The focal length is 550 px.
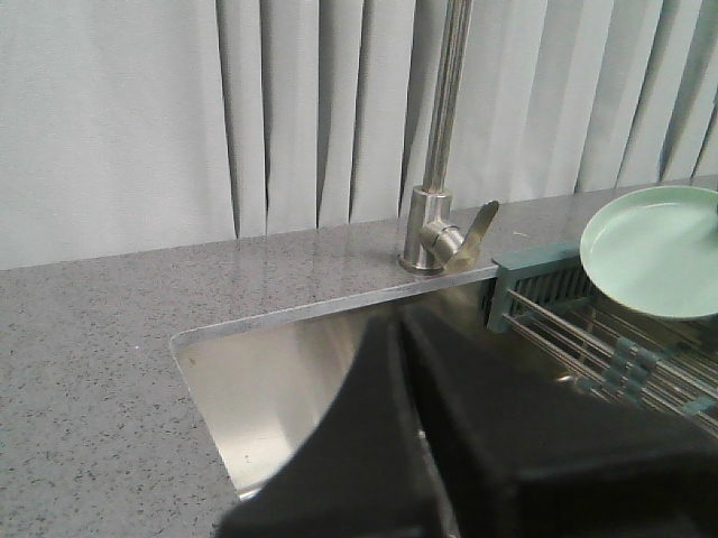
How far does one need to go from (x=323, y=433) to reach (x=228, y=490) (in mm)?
279

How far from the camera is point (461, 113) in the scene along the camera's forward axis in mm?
719

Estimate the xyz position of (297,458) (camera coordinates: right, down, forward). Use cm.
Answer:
(-0.6, 2.5, 6.5)

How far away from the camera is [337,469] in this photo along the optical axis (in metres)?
0.060

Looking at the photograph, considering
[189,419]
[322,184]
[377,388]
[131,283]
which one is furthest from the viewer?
[322,184]

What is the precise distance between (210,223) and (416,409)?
575 millimetres

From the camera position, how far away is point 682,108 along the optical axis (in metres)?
0.998

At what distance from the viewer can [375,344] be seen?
10.0cm

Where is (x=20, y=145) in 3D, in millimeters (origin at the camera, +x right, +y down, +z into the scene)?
(-301, -93, 519)

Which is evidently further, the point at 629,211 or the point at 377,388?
the point at 629,211

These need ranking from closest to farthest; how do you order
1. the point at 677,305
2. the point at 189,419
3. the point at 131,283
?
the point at 189,419 < the point at 131,283 < the point at 677,305

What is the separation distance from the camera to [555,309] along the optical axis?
2.184ft

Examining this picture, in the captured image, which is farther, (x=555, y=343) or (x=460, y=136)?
(x=460, y=136)

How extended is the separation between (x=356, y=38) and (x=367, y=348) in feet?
1.828

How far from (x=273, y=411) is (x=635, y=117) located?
776 mm

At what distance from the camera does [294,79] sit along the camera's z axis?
594mm

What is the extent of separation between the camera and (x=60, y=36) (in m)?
0.490

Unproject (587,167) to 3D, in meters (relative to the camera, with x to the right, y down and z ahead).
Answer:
(0.392, -0.126, 0.906)

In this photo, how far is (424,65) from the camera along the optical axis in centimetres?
67.5

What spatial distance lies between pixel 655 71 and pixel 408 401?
3.314ft

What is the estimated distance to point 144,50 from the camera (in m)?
0.523

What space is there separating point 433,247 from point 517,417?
530 mm

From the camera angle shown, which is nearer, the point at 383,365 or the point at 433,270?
the point at 383,365
